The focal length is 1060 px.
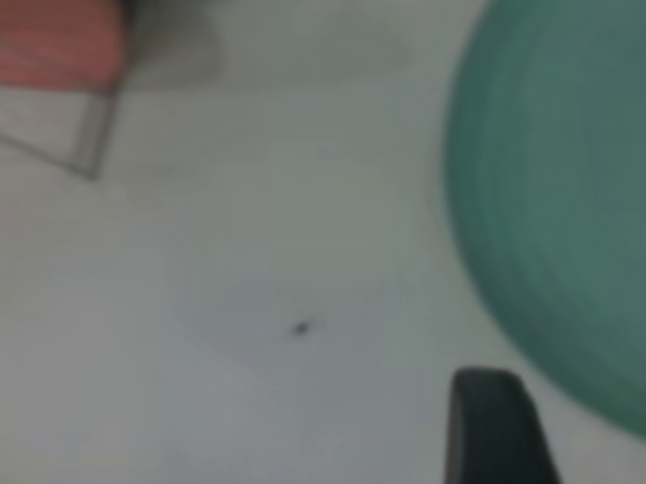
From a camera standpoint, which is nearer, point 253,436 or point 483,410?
point 483,410

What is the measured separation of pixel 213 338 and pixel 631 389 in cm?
14.8

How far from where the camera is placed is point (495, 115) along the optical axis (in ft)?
1.177

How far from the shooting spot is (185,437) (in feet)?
1.263

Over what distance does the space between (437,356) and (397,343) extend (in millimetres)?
15

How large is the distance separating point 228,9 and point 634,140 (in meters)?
0.176

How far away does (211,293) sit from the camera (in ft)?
1.300

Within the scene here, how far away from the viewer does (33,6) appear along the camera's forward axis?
0.391 meters

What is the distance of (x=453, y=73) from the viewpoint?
1.231 feet

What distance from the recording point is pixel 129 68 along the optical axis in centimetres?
44.6

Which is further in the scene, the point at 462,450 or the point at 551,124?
the point at 551,124

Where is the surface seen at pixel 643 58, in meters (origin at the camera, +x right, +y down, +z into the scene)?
(0.102, -0.059, 0.343)

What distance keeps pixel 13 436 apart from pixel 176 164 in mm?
126

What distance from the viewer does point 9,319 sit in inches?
17.22

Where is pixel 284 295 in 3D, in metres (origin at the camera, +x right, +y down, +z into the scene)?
(-0.014, 0.019, 0.382)

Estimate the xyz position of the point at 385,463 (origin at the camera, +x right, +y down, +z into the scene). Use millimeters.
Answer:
(20, 71, 349)

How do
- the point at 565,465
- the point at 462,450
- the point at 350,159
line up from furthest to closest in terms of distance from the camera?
the point at 350,159
the point at 565,465
the point at 462,450

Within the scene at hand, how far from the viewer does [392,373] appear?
35.6 cm

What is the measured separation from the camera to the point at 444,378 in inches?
13.71

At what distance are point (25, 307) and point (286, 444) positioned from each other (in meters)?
0.137

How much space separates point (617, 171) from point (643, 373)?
63 mm

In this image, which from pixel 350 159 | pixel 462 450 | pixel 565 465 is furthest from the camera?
pixel 350 159
